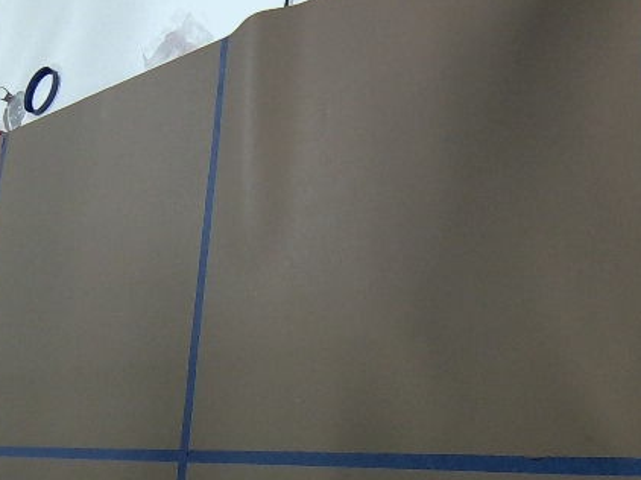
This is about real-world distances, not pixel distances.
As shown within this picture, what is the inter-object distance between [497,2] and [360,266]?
218mm

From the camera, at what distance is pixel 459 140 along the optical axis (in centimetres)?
50.1

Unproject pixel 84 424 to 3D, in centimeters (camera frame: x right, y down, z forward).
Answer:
(-22.6, 17.7, 68.1)

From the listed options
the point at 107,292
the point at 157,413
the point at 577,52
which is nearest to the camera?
the point at 577,52

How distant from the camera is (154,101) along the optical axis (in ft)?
2.48

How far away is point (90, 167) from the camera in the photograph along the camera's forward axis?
0.80 m

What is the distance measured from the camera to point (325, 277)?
54.3 cm

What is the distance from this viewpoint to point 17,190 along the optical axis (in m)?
0.89

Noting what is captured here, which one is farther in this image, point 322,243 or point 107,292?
point 107,292

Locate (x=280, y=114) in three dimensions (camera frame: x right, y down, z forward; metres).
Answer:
(-0.035, -0.110, 0.627)

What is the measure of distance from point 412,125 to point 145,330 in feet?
1.04

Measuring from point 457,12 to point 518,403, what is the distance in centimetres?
29.6

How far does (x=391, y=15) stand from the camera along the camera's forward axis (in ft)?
1.89

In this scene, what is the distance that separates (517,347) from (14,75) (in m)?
1.08

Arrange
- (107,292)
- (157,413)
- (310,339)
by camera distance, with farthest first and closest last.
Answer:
(107,292)
(157,413)
(310,339)

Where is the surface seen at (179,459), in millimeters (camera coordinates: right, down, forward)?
(-117, 184, 588)

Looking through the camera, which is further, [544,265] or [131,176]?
[131,176]

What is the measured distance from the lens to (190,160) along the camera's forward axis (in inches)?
27.14

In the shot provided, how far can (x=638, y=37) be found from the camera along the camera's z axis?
0.44m

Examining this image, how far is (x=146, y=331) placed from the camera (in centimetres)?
66.0

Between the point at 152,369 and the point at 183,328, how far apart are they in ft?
0.16

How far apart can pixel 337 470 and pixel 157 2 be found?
760mm

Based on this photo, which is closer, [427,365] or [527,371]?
[527,371]
